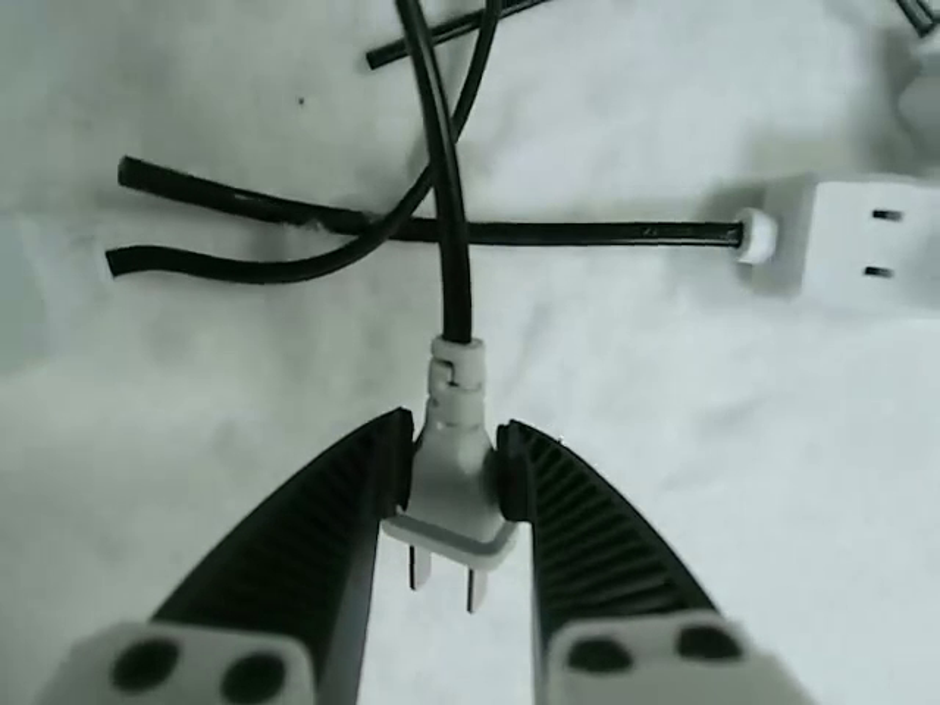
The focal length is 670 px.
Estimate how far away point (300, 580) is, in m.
0.087
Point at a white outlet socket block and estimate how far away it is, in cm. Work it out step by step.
Pixel: (859, 235)
Edges: (840, 178), (840, 307)
Size in pixels = 307 - 178 = 129 px
Physical size ≈ 2.7 cm
Depth = focal length × physical size / size in pixels = 670 × 2.7 / 129 = 14.0 cm
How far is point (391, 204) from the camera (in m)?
0.147
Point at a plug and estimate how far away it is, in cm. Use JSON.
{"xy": [451, 520], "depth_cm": 12.7}
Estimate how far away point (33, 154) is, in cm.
13.8
